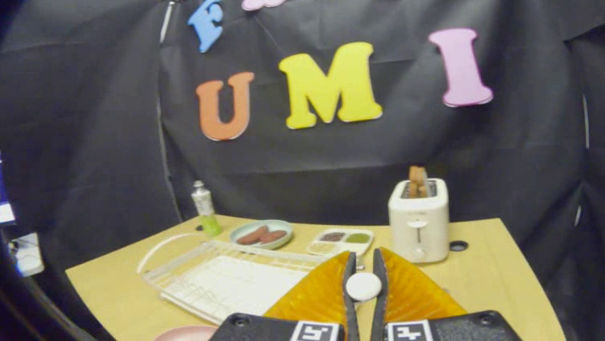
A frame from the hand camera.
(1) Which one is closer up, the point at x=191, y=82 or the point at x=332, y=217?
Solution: The point at x=332, y=217.
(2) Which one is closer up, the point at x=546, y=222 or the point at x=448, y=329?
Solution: The point at x=448, y=329.
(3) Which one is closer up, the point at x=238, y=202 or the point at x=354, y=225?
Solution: The point at x=354, y=225.
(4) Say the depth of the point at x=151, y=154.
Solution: 114.9 centimeters.
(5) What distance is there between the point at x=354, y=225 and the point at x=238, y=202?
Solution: 50.6 centimeters.
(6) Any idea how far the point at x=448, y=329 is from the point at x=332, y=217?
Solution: 88.6 centimeters.
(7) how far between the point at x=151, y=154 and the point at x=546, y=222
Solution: 174.8 centimeters.
